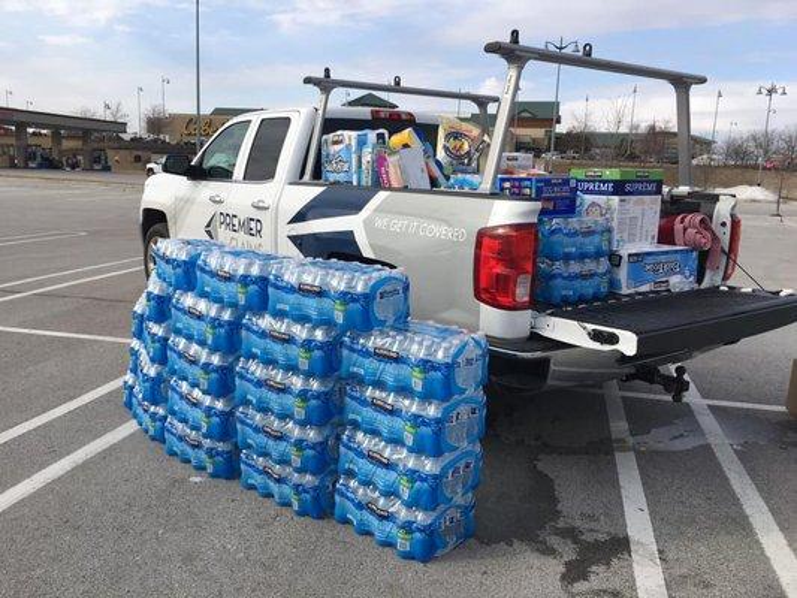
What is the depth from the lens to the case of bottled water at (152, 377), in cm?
450.0
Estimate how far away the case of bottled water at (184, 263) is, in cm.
431.2
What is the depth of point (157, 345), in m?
4.453
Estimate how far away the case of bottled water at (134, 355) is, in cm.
478.7
